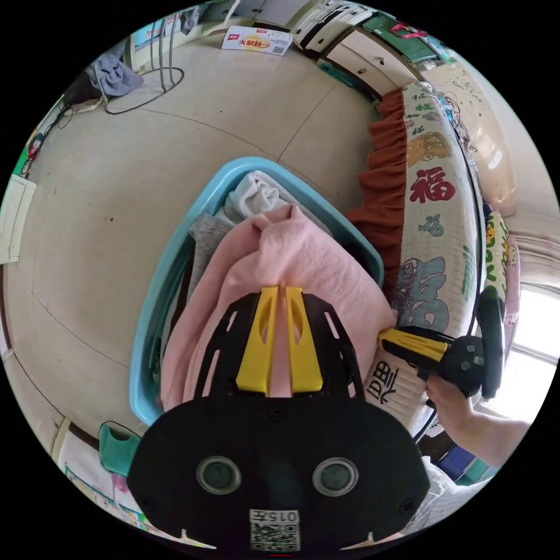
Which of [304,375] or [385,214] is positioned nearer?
[304,375]

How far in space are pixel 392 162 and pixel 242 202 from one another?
1.942 ft

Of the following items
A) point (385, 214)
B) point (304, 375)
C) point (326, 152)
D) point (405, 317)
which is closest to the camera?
point (304, 375)

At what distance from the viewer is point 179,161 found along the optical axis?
433 mm

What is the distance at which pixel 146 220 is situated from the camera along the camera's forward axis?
1.431 ft

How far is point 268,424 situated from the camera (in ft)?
0.139

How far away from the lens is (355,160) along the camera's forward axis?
679 millimetres

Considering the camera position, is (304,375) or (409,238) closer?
(304,375)

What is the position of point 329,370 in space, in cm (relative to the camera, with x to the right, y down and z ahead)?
(2.1, 3.8, 6.6)

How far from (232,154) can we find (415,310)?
2.496 feet

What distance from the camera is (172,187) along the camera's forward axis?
44.8cm

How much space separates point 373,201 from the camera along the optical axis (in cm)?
48.3

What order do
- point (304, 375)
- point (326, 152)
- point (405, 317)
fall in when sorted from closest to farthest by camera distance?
1. point (304, 375)
2. point (405, 317)
3. point (326, 152)

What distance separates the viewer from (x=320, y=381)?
61 mm

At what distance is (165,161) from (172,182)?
10.5 cm

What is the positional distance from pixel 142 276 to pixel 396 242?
0.821 metres

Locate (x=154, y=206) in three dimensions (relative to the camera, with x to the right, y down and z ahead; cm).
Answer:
(-45.4, -28.4, 43.7)

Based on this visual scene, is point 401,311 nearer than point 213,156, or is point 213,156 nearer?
point 401,311

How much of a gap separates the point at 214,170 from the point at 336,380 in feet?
2.260

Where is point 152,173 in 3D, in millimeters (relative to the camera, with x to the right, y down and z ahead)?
(-480, -418, 405)

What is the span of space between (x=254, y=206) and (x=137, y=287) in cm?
52.7

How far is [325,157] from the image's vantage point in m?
0.625

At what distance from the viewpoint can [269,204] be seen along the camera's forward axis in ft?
0.941
